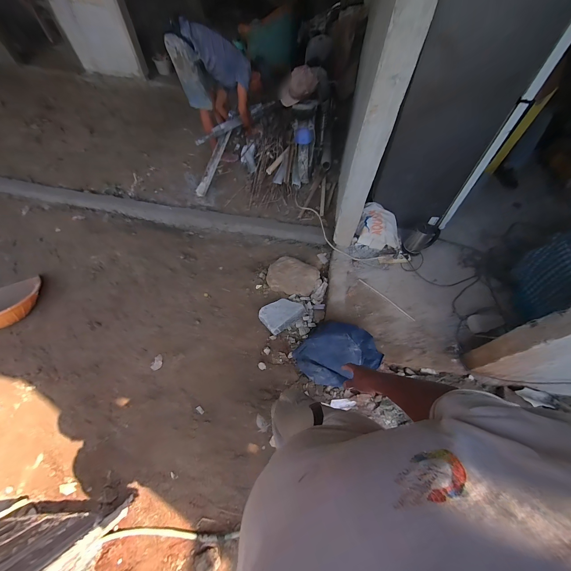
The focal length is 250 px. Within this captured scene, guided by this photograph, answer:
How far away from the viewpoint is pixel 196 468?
1.20 metres

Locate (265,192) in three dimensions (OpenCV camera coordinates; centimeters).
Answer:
(-18.3, -83.2, 220.9)

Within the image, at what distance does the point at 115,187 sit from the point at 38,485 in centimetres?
221.0

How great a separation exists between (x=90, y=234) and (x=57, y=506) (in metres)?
1.74

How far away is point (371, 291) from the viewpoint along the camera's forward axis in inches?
64.80

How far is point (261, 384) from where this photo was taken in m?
1.44

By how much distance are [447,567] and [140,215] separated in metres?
2.58

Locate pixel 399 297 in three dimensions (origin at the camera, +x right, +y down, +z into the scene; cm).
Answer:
(79.0, 8.7, 170.9)

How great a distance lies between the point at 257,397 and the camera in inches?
55.37

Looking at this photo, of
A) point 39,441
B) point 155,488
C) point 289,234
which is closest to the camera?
point 155,488

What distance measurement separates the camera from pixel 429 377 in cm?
142.4

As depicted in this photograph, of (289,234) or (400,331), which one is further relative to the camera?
(289,234)

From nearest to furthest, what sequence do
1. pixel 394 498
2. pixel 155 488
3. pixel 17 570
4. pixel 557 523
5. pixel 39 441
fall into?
pixel 557 523
pixel 394 498
pixel 17 570
pixel 155 488
pixel 39 441

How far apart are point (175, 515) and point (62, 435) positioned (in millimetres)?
754

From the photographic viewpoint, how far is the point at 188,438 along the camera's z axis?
4.108ft

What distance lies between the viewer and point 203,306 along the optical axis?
5.537ft

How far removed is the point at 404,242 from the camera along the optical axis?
1865 mm

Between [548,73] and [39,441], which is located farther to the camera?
[39,441]

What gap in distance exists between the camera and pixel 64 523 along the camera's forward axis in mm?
951

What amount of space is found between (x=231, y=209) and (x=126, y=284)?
3.338 feet

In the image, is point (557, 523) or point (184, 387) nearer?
point (557, 523)

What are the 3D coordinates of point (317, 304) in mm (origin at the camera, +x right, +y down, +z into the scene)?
(214, 127, 1638)

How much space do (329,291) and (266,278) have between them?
447mm
